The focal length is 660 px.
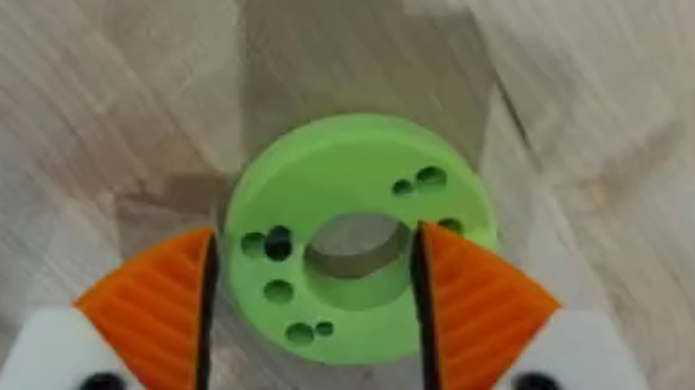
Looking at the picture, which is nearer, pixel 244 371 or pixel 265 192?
pixel 265 192

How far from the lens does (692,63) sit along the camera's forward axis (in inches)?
8.54

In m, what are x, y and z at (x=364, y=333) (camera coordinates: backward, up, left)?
(-0.222, -0.047, -0.006)

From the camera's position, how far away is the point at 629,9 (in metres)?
0.206

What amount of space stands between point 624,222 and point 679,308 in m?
0.050

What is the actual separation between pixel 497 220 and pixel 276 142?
0.276 ft

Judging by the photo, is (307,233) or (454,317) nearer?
(454,317)

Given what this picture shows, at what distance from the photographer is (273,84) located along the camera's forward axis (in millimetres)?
201

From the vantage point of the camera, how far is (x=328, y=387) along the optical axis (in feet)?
0.846

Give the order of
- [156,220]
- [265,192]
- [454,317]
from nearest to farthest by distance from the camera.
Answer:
[454,317] < [265,192] < [156,220]

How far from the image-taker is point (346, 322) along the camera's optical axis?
0.720 feet

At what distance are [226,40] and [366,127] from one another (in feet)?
0.160

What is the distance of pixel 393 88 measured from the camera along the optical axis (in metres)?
0.207

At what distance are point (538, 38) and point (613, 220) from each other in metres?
0.075

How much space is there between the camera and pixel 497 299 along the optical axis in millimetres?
171

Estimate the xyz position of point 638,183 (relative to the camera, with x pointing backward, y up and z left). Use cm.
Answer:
(-23.4, 0.4, -10.0)

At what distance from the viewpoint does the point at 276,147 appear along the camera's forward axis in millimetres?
201

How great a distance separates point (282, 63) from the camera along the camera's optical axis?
199 millimetres

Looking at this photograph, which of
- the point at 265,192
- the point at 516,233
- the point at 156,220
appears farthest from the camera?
the point at 516,233

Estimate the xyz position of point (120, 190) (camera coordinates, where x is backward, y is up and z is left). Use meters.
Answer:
(-0.210, 0.001, 0.074)

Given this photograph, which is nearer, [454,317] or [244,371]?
[454,317]

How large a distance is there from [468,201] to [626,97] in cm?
6.4

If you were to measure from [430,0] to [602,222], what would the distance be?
0.340 feet
